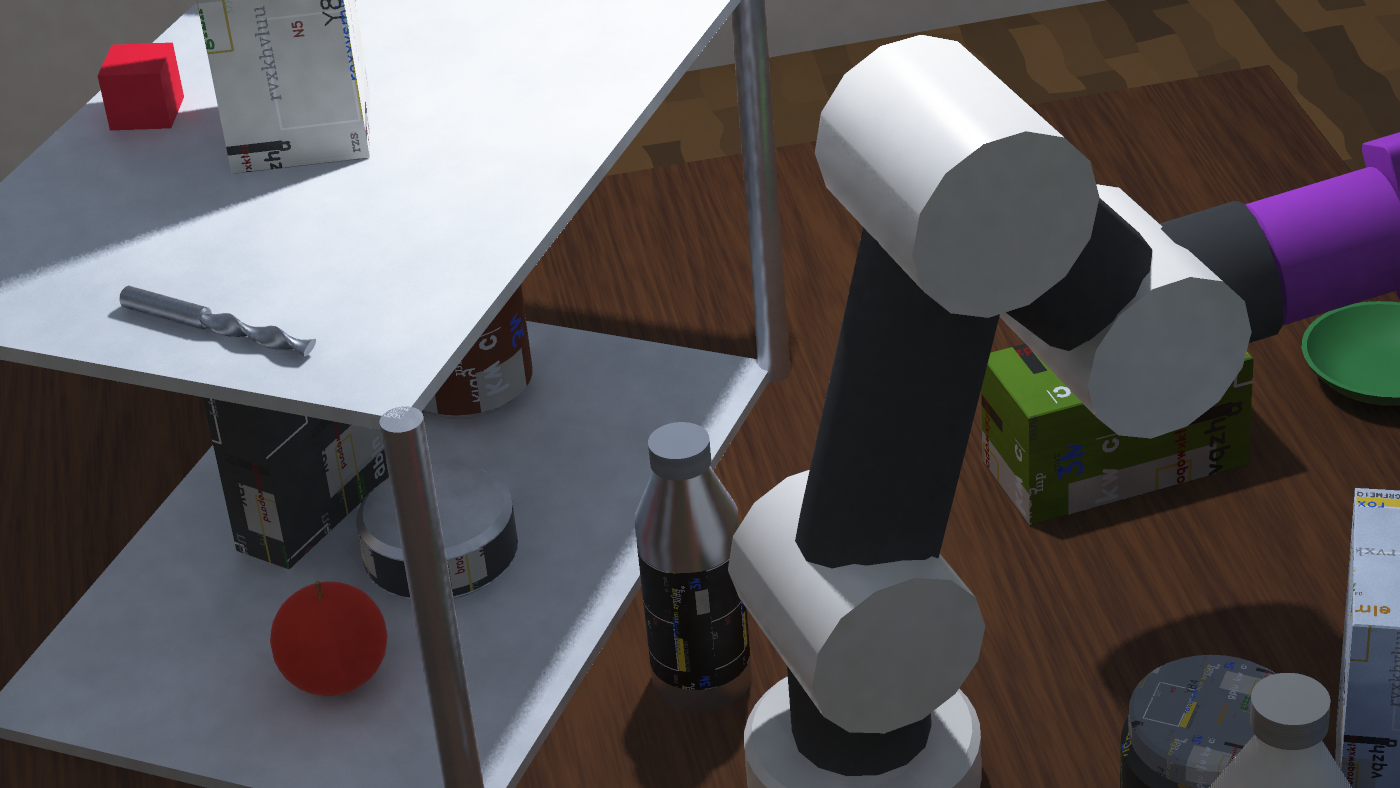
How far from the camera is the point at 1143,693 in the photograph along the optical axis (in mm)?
1231

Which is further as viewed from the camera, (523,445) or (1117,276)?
(523,445)

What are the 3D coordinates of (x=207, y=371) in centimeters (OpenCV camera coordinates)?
(-21.9, -1.0, 124.7)

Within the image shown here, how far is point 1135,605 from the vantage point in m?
1.470

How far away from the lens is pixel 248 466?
1501mm

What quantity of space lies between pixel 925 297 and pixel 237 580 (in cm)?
50.6

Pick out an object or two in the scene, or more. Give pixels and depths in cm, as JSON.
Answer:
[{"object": "can", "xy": [464, 525], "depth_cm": 149.8}]

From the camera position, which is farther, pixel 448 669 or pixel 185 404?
pixel 185 404

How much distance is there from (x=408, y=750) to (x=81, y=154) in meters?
0.343

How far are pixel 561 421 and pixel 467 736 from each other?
35.4 centimetres

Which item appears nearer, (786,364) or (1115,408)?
(1115,408)

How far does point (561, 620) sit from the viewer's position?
1482 millimetres

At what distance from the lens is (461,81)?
1445mm

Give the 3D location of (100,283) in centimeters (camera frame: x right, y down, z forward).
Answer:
(-28.1, -5.2, 131.3)

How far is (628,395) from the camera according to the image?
1.644m

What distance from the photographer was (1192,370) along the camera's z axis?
131.8 centimetres

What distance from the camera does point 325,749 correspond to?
1.414 m

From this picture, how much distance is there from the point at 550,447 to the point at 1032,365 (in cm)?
28.3
